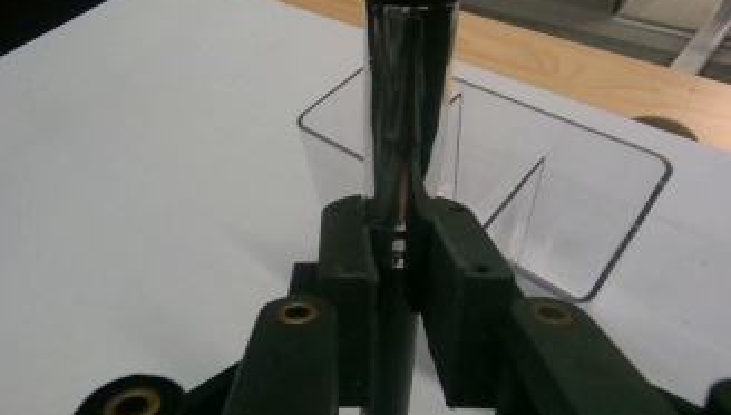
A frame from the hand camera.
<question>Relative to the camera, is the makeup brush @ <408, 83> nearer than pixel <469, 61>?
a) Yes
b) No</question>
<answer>a</answer>
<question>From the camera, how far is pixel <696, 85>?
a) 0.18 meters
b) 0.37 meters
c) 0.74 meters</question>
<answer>b</answer>
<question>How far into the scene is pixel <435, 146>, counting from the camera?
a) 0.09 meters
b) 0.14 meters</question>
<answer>a</answer>
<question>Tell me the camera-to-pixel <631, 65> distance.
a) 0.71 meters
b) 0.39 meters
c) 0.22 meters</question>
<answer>b</answer>
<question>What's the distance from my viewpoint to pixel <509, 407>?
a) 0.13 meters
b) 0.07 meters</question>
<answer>b</answer>
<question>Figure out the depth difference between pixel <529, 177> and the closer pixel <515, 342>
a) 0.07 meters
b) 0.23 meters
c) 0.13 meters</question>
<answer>c</answer>
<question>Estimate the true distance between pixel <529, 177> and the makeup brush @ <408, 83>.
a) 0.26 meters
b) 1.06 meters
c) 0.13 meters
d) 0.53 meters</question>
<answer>c</answer>
